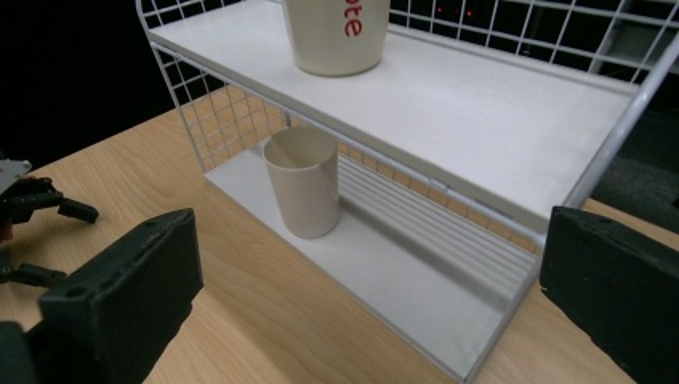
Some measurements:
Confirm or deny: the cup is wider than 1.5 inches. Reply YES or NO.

YES.

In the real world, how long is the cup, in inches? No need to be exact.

5

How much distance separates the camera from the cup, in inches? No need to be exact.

13

